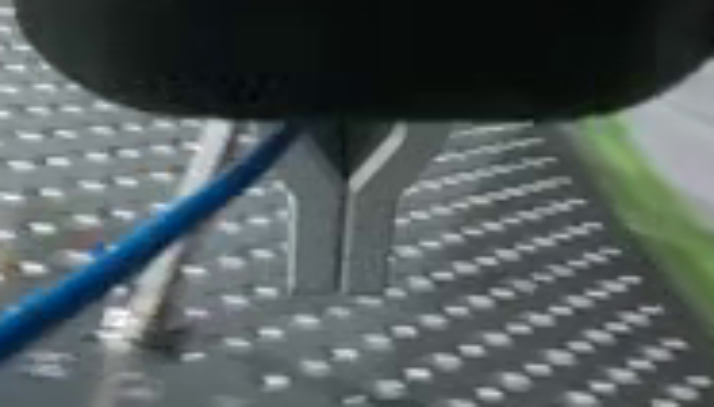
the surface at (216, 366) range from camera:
26.0 centimetres
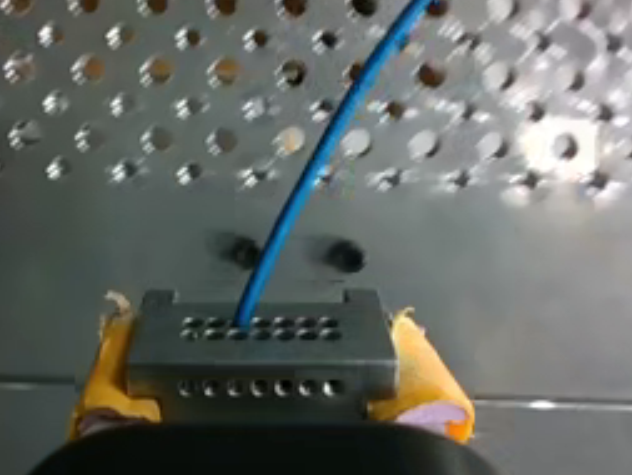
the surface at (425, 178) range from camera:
22.9 centimetres
